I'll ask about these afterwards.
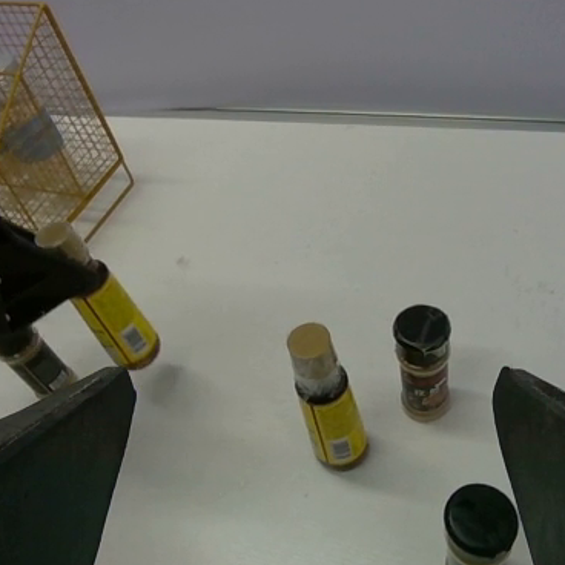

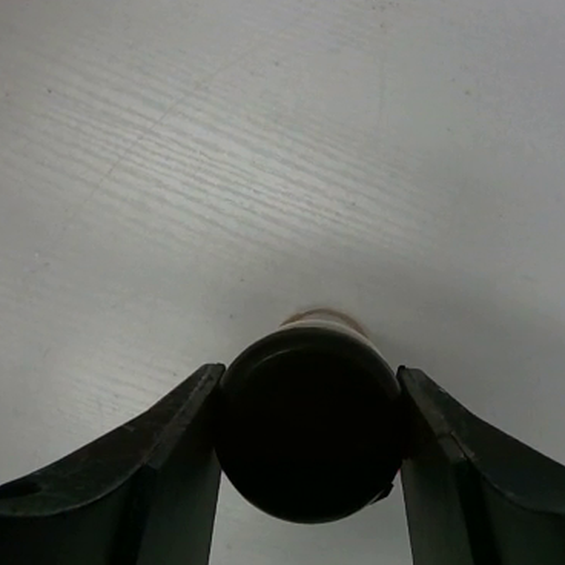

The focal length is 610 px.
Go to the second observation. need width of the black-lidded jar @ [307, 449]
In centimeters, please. roughly 4 centimeters
